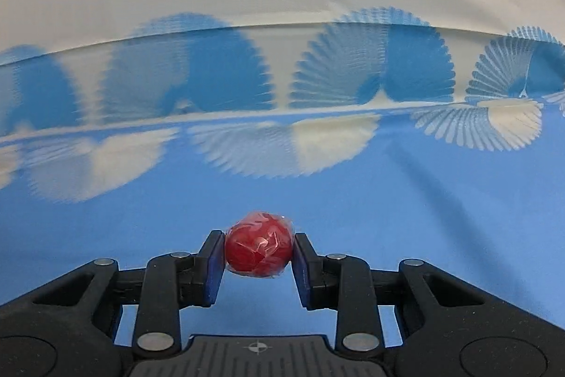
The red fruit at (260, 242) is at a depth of 13 centimetres.
